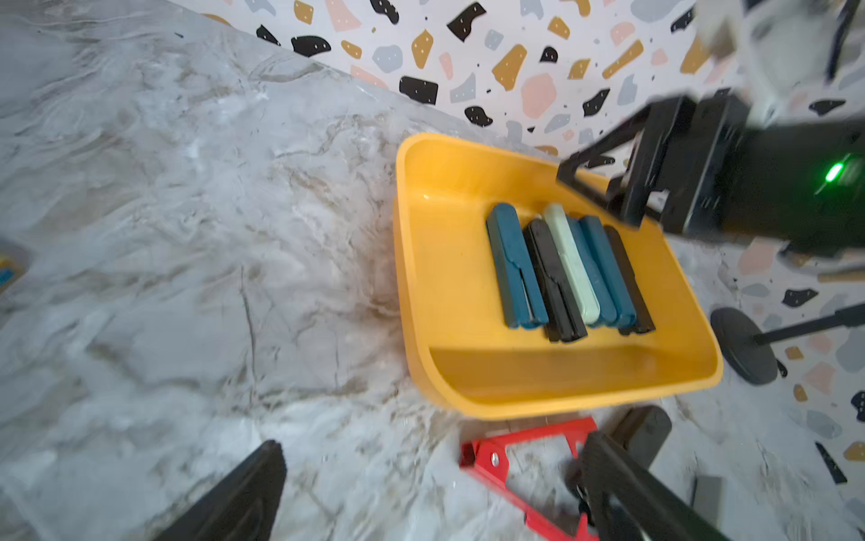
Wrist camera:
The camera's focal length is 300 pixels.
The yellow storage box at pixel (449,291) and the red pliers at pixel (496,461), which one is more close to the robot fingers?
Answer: red pliers
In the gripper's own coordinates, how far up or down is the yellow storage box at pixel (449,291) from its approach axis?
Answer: down by 0.060 m
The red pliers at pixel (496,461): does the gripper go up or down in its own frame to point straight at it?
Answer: down
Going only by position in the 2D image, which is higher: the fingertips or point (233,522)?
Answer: the fingertips
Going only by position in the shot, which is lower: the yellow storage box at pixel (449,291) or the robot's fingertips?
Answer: the robot's fingertips
